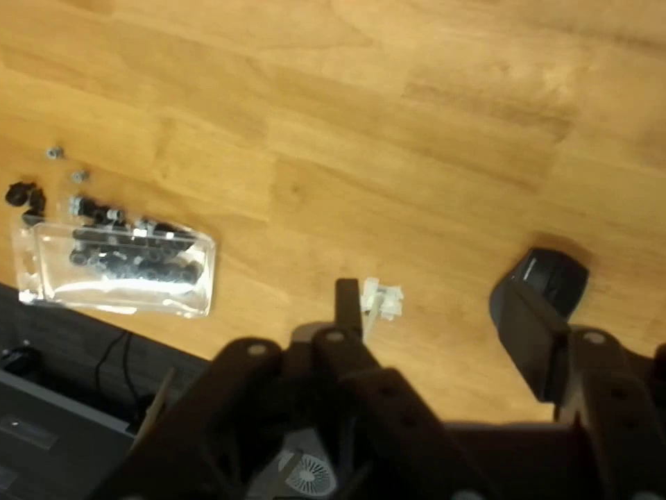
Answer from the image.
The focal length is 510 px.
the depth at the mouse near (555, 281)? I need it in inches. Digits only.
16.8
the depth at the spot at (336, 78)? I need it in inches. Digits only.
16.8
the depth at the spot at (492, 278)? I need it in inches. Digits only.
18.5
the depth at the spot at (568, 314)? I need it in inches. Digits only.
17.2
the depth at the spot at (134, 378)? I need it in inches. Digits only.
73.2
